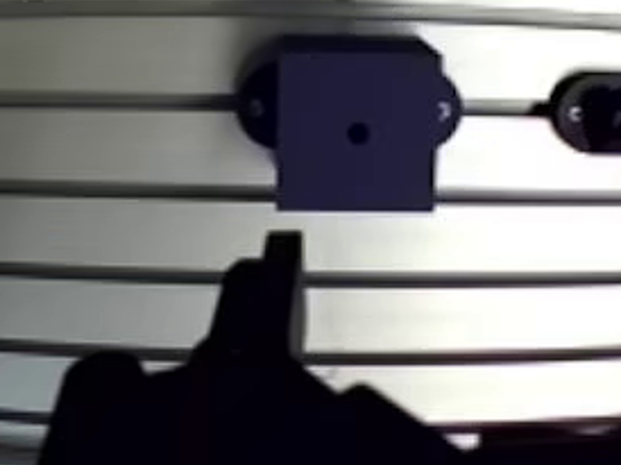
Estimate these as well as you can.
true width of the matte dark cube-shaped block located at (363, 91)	7.4 centimeters
